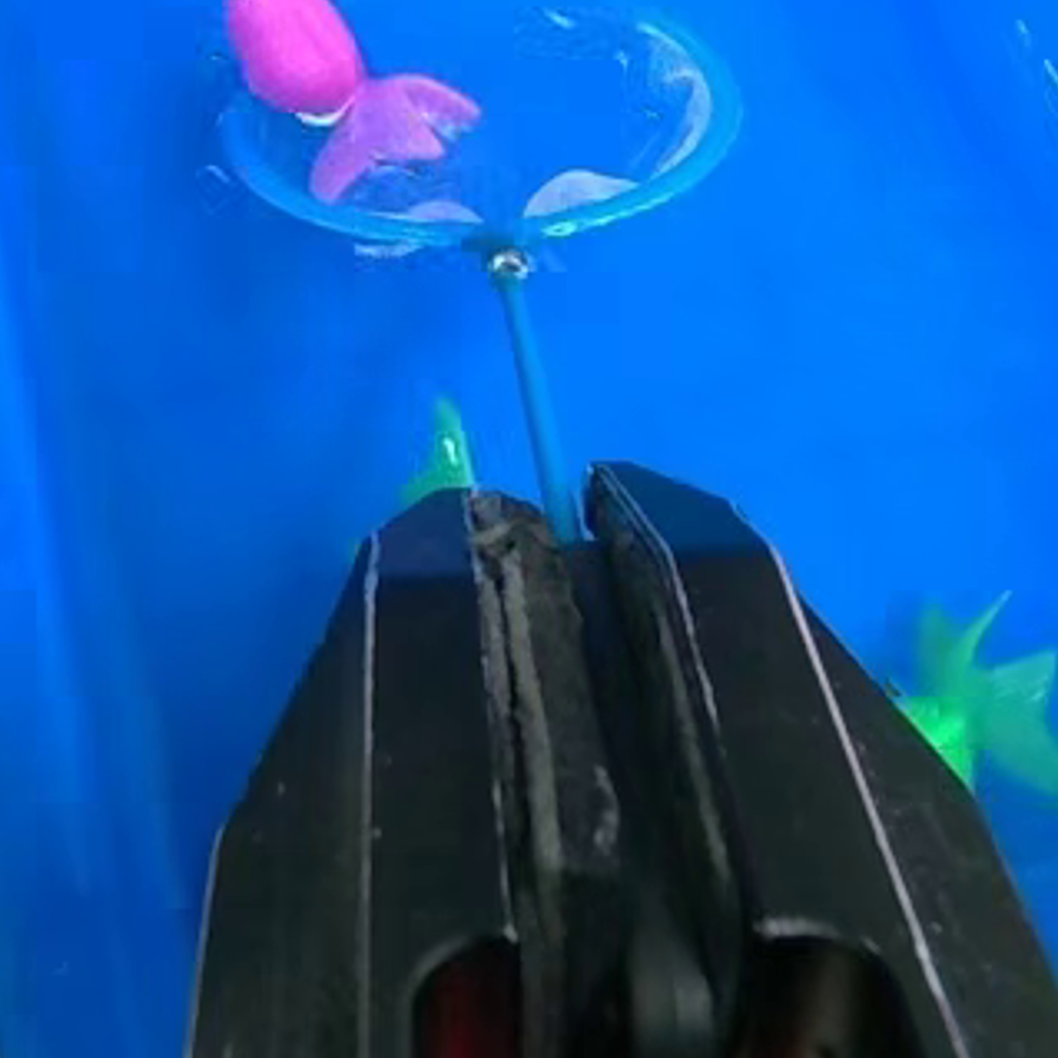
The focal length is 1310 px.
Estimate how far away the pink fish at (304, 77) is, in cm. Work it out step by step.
True size ≈ 3.3 cm
Edges: (227, 17), (409, 160)
Apparent size = √((409 - 227)² + (160 - 17)²) = 231 px
Distance from the camera = focal length × true size / apparent size = 1310 × 3.3 / 231 = 18.7 cm
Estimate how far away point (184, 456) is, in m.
0.17
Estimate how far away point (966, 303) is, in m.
0.21
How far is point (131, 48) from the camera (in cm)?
19.9
